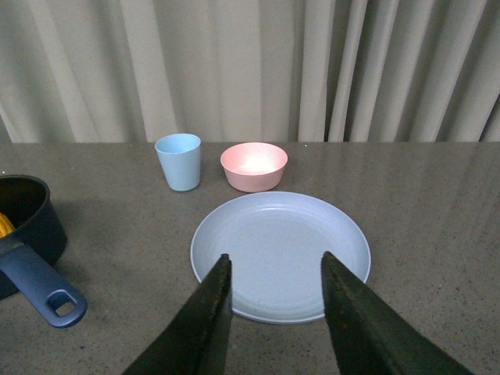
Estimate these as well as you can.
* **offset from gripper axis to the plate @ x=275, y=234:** right by 2.7 cm, down by 20.5 cm
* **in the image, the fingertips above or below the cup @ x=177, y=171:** below
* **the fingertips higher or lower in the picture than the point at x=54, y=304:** higher
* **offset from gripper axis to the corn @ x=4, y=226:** left by 33.2 cm, down by 17.2 cm
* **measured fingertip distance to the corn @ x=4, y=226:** 45.0 cm
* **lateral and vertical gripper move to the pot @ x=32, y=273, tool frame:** left by 20.8 cm, down by 13.6 cm
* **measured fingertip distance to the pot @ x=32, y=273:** 28.0 cm
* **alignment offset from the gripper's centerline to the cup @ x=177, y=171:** left by 13.0 cm, down by 16.1 cm
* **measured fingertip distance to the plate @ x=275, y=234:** 34.5 cm
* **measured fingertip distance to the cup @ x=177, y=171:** 44.1 cm
